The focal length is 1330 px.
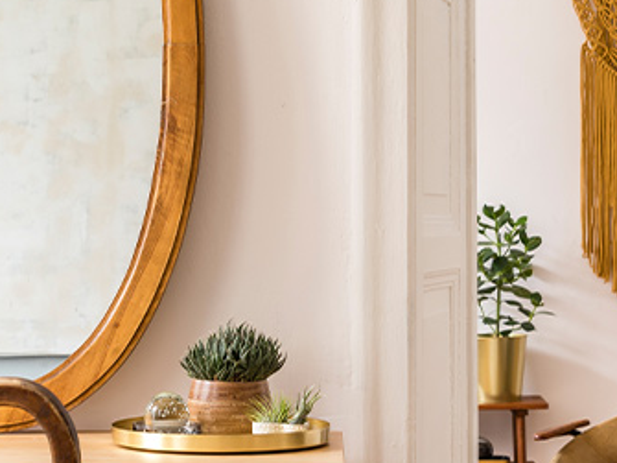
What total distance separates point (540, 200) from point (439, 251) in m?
2.60

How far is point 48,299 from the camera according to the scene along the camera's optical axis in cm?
241

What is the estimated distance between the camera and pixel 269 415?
223 centimetres

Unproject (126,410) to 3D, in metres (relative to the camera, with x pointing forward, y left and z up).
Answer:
(2.46, 0.34, -0.33)

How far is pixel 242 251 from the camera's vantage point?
7.97 feet

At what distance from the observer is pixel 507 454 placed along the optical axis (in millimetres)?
4992

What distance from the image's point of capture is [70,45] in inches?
95.0

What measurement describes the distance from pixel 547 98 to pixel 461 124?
251cm

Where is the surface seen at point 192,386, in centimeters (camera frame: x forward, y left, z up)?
(221, 19, -26)

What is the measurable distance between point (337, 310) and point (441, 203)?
30cm

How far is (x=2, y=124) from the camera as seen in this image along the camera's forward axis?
95.3 inches

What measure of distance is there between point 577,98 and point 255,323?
2.92 metres

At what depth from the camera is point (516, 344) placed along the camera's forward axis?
4.74 metres

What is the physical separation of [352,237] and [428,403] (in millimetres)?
338

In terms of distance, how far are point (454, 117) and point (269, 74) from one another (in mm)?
397

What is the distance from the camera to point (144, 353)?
2.44 metres

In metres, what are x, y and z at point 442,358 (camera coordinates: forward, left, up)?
(2.53, -0.25, -0.24)

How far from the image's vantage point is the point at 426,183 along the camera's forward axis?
8.03 ft
